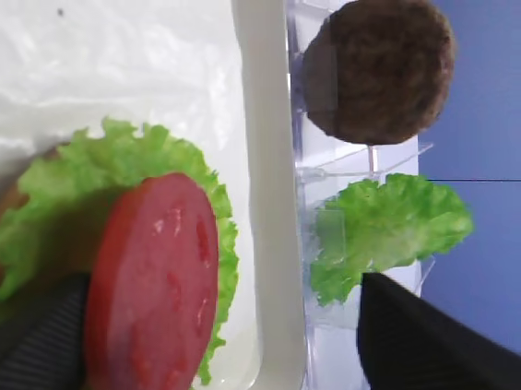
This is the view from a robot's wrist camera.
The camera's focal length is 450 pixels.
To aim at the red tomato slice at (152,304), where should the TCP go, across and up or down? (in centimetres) 2.1 centimetres left; 0.2 centimetres down
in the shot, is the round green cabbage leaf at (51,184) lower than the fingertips no
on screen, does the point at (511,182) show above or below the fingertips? above
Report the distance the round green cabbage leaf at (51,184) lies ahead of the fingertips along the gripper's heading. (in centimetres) 1.8 centimetres
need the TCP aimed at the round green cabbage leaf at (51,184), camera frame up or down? up
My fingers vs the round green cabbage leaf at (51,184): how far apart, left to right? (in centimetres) 5.0 centimetres left
